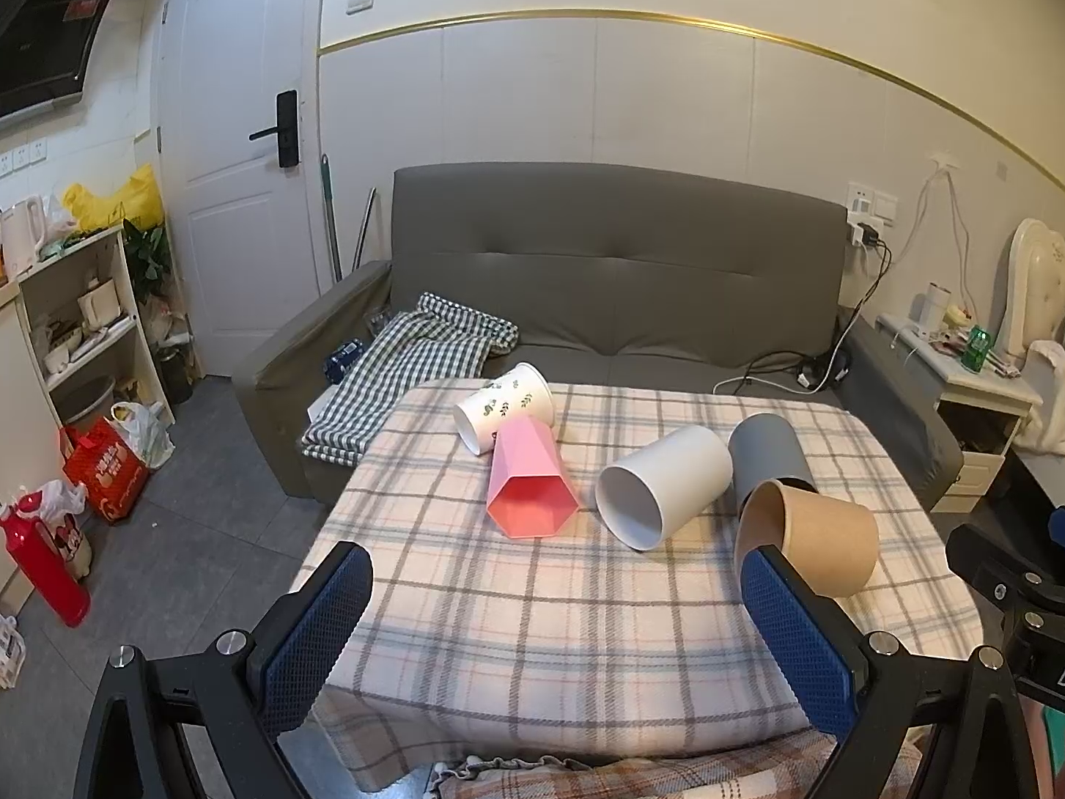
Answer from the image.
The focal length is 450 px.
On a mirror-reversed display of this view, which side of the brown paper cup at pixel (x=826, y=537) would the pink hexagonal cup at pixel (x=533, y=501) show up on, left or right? right
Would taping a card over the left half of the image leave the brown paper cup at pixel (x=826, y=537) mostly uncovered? yes
